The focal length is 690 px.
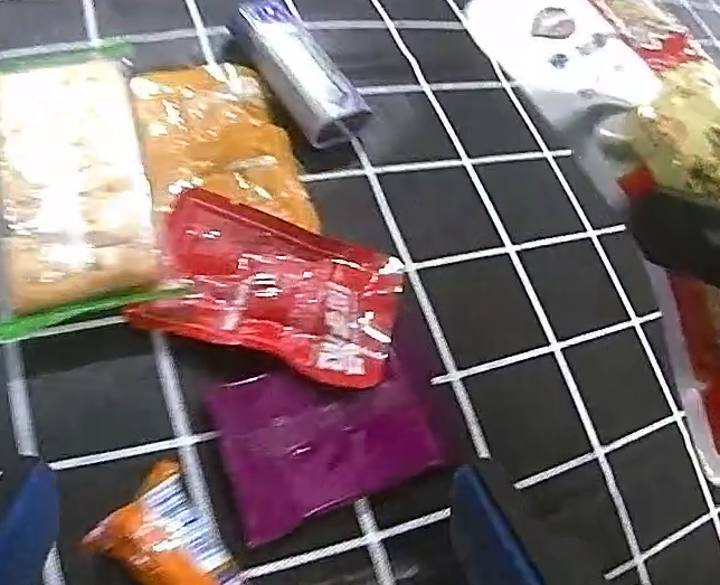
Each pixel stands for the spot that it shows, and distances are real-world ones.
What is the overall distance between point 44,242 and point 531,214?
0.679ft

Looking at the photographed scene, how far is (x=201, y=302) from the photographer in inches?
8.95

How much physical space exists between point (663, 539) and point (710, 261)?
6.38 inches

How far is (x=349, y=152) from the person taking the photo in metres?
0.290

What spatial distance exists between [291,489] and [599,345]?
0.148m

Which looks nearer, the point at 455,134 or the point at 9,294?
the point at 9,294

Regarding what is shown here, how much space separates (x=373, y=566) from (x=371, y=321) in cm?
8.4

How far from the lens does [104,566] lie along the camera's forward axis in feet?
0.604

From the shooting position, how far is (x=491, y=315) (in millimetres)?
271

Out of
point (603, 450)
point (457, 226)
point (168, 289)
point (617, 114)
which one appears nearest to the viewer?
point (617, 114)

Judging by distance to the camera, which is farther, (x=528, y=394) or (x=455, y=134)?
(x=455, y=134)

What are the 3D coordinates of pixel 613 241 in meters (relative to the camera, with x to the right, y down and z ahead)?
(0.123, -0.024, 0.315)

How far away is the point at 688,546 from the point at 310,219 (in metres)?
0.206

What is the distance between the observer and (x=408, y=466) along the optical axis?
0.228 metres

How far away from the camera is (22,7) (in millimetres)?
281

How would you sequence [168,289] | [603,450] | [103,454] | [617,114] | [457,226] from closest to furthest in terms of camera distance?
[617,114] < [103,454] < [168,289] < [603,450] < [457,226]

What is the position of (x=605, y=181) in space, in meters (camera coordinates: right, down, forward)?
(0.059, -0.026, 0.156)

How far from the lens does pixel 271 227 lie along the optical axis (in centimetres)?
24.6

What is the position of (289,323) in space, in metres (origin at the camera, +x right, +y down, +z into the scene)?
(-0.024, 0.011, 0.233)

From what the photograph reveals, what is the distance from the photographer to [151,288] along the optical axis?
0.222m

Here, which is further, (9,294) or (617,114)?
(9,294)

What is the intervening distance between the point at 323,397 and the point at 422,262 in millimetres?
75

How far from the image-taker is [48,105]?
24.1 centimetres
